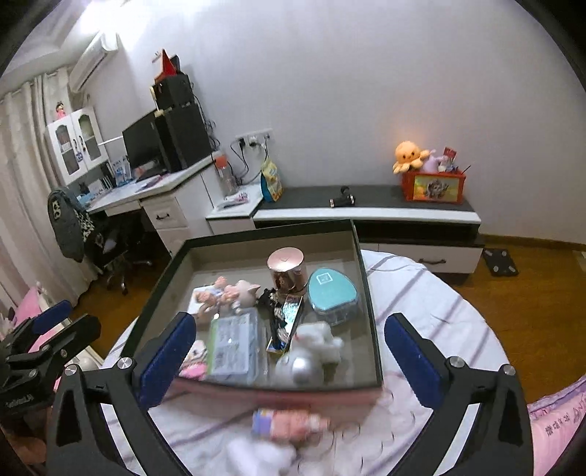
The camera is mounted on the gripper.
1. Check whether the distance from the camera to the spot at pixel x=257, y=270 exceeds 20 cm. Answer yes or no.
Yes.
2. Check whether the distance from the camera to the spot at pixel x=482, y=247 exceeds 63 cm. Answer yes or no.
Yes.
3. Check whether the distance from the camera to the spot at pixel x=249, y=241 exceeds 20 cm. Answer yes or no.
Yes.
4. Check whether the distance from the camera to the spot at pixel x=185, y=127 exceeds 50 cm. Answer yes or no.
Yes.
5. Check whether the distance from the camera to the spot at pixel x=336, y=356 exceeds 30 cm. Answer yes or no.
No.
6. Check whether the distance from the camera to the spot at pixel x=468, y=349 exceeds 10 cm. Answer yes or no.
Yes.
